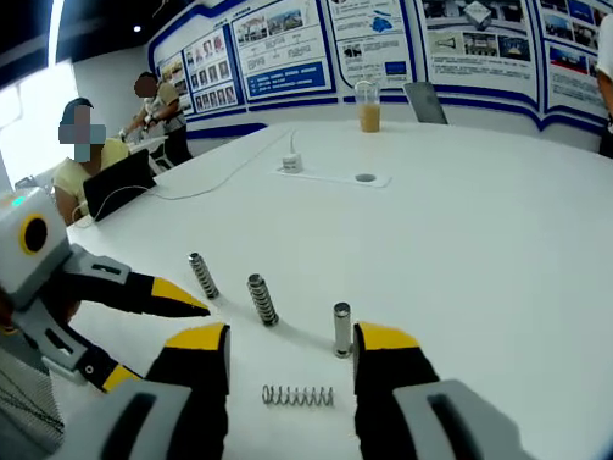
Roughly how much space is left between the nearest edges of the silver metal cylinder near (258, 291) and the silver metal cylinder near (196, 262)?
about 6.9 centimetres
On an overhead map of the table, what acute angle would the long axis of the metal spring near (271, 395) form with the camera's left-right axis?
about 4°
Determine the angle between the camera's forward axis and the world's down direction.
about 57°
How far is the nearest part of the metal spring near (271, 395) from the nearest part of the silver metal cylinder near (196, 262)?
about 12.7 centimetres
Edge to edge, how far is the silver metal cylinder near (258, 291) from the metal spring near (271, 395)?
about 6.5 centimetres
